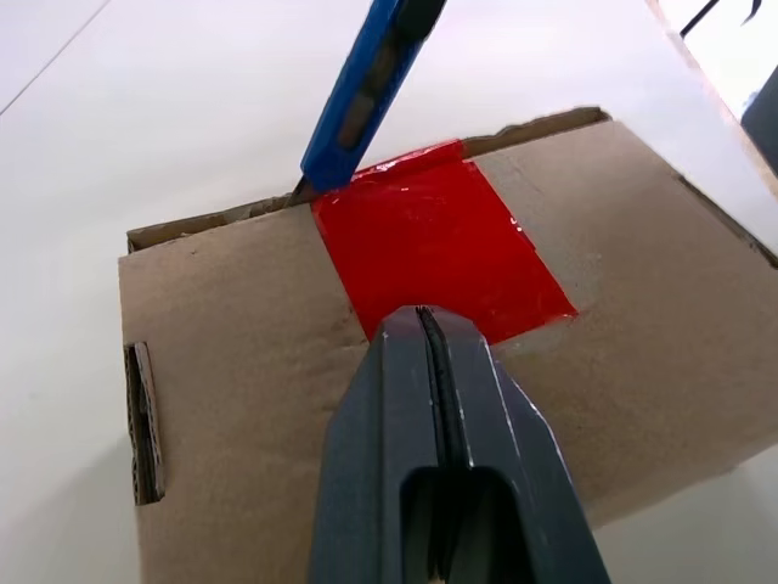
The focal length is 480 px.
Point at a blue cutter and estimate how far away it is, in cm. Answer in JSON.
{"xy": [395, 29], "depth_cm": 10.2}
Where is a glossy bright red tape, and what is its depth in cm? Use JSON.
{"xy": [419, 231], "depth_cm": 12.2}
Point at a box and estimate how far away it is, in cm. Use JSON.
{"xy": [649, 376], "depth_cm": 10.0}
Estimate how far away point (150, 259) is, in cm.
11.8
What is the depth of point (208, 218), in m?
0.13
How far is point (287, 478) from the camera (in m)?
0.09
